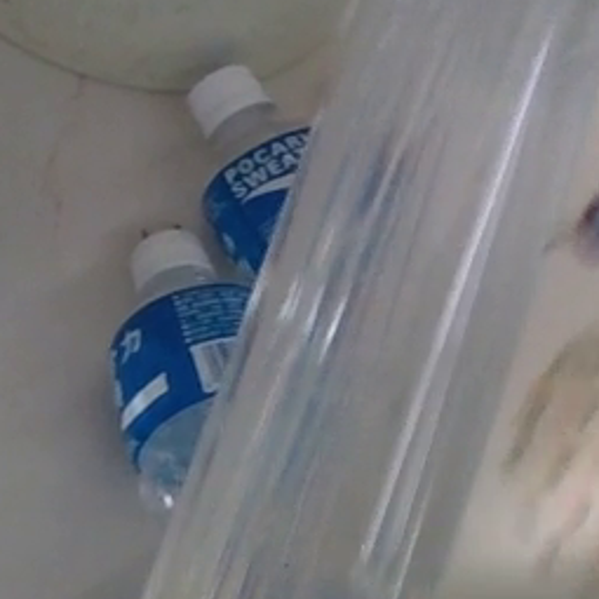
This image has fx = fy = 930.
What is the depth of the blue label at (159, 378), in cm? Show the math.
Actual size: about 6.0 cm
Edge pixels: (131, 456), (194, 287)
Size in the image = sqrt((194 - 131)^2 + (456 - 287)^2) = 180 px
Depth = focal length * actual size / size in the image = 930 * 6.0 / 180 = 31.0 cm
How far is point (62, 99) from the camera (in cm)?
39.1
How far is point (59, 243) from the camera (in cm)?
36.6
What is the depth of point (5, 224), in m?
0.36
